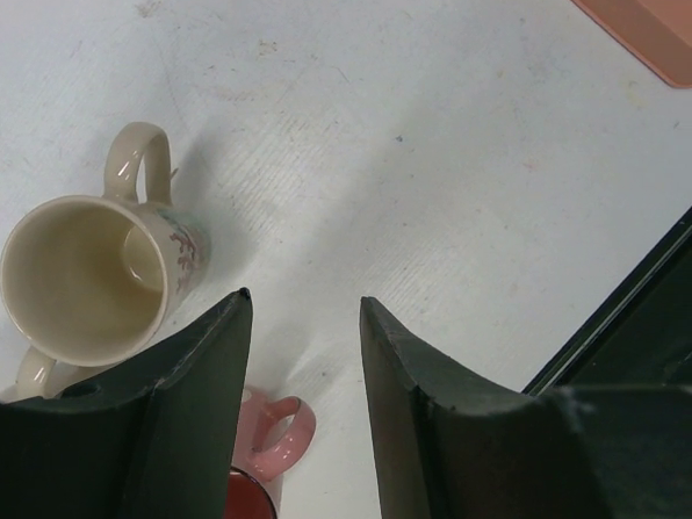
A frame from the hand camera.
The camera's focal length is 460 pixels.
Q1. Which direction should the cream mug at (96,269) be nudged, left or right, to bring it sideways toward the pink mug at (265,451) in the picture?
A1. right

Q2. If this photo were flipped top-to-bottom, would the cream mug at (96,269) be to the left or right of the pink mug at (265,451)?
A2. left

